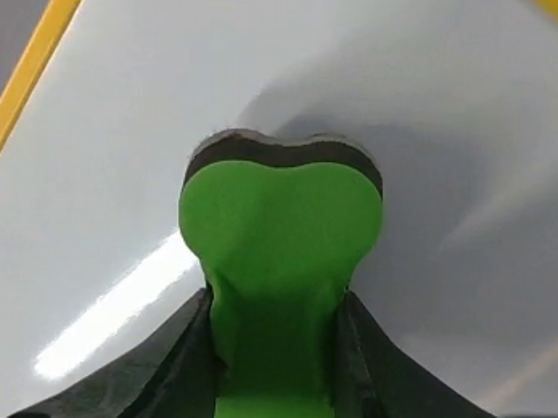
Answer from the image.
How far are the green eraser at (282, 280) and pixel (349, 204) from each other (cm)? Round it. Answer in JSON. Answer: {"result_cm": 2}
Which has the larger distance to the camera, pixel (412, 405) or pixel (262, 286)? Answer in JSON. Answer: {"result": "pixel (262, 286)"}
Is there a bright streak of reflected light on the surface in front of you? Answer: Yes, on the left side.
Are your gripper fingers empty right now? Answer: No, they're holding something.
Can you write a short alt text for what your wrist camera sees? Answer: A robot gripper holds a green eraser with a dark pad over a shiny white surface with a yellow edge.
